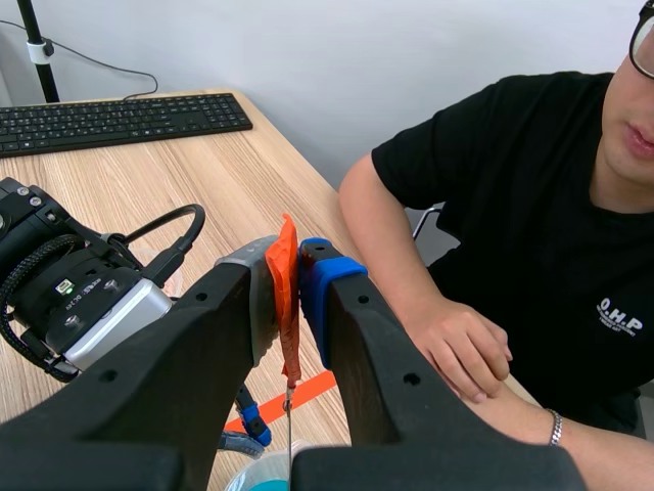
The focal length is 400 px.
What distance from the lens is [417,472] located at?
0.139ft

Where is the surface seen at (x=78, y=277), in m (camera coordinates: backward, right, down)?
(-0.227, -0.146, 0.020)

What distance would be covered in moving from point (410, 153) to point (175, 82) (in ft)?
1.946

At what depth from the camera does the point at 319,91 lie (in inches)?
33.55

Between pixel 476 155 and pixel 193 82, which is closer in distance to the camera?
pixel 476 155

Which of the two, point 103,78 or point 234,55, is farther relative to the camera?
point 103,78

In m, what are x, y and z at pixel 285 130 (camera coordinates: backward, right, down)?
(-0.922, -0.109, -0.260)

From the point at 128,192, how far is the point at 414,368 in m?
0.610

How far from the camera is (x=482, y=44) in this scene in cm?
74.8

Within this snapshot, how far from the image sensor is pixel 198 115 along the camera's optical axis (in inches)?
29.15

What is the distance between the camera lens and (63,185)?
564 millimetres

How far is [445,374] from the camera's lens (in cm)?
40.3

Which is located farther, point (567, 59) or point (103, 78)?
point (103, 78)

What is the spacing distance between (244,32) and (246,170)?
31.5cm

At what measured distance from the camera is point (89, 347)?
191 millimetres

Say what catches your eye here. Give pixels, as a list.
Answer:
- small orange tag [284, 297]

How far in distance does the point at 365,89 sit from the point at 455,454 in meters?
0.866

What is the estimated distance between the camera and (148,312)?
20.3 centimetres
